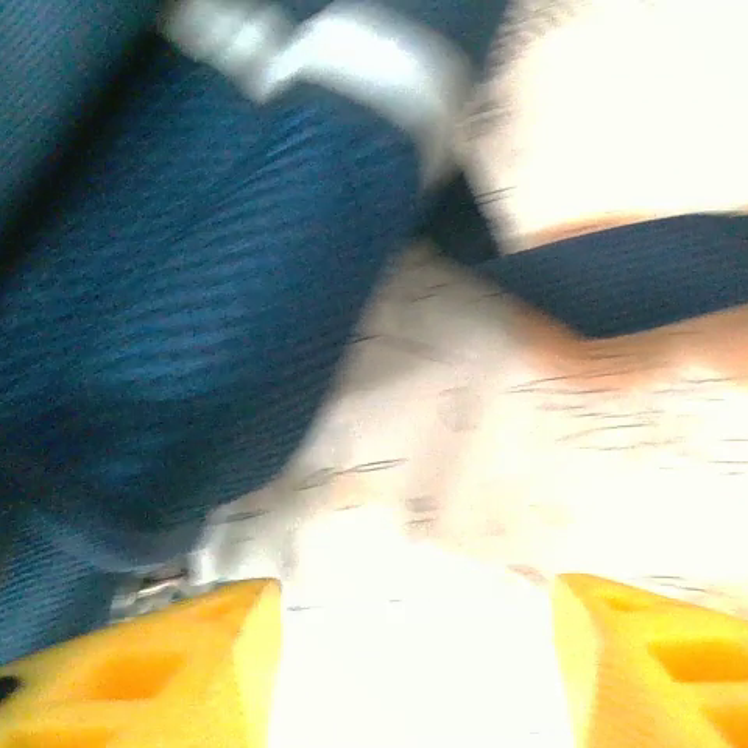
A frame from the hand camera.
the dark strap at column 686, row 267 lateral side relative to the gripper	right
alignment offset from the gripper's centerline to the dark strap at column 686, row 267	right 0.06m, up 0.03m
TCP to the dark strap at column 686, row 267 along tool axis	0.07m
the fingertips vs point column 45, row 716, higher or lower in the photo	higher
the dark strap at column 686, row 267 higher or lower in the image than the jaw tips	higher
